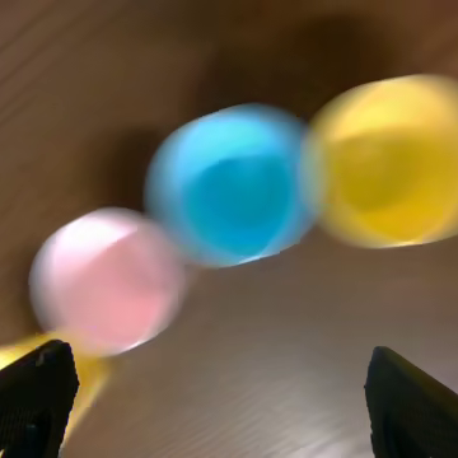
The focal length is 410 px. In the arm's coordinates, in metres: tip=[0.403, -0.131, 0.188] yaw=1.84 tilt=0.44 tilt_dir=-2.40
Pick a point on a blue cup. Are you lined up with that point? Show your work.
Blue cup: pixel (230, 185)
Going straight down, the gripper lands at: (275, 267)
Error right in the picture ≈ -0.020 m
Error up in the picture ≈ 0.053 m
Picture right, in the arm's axes = (cos(yaw), sin(yaw)) = (cos(1.84), sin(1.84)) = (-0.266, 0.964)
Picture up, in the arm's axes = (-sin(yaw), cos(yaw)) = (-0.964, -0.266)
Move = error right × picture right + error up × picture up = -0.020 × (-0.266, 0.964) + 0.053 × (-0.964, -0.266) = (-0.046, -0.033) m
New position = tip + move = (0.403, -0.131) + (-0.046, -0.033) = (0.357, -0.164) m
Distance to move = √((-0.046)² + (-0.033)²) = 0.057 m
Lined up (within 0.02 m)? 0.057 ≥ 0.02, so no
